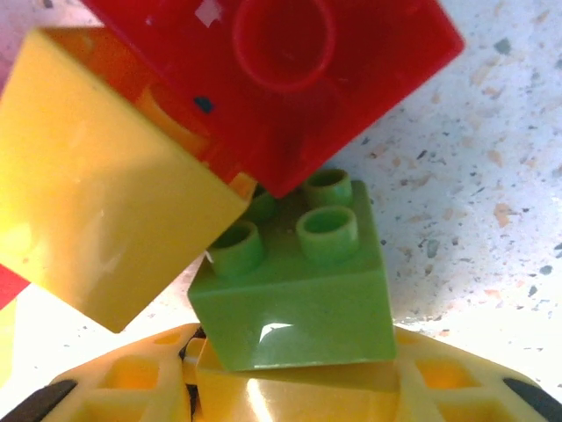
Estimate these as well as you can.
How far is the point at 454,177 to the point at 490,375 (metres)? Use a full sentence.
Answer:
The 3D distance between the point at 454,177 and the point at 490,375 comes to 0.039m.
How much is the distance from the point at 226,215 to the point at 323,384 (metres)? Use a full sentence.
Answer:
distance from the point at 226,215 to the point at 323,384 is roughly 0.039m
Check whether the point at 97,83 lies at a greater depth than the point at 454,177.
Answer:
no
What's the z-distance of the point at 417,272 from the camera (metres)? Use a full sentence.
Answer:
The depth at the point at 417,272 is 0.085m.
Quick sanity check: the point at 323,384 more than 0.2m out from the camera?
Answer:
no
